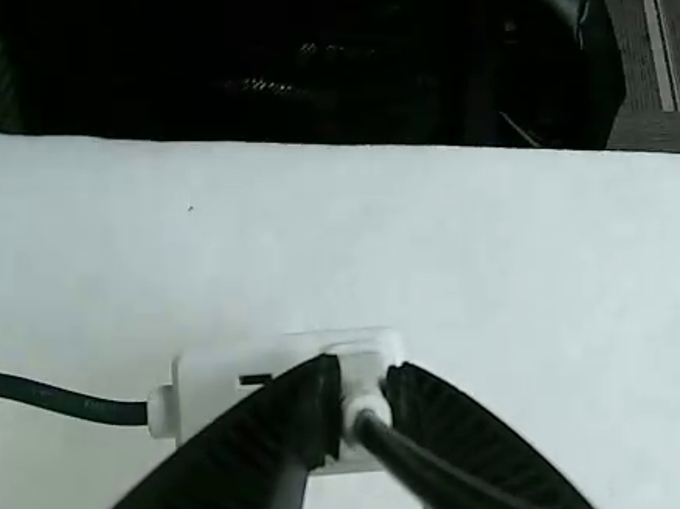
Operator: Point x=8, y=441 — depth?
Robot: 27.3 cm.
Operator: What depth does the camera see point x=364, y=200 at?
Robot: 30.8 cm.
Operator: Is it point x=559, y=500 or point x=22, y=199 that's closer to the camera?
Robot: Point x=559, y=500.
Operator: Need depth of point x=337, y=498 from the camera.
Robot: 24.6 cm.
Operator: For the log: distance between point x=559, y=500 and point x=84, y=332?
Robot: 24.1 cm.
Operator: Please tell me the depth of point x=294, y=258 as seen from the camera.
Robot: 29.8 cm.
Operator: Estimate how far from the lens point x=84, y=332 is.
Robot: 29.2 cm.
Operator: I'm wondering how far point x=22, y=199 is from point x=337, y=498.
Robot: 19.9 cm.
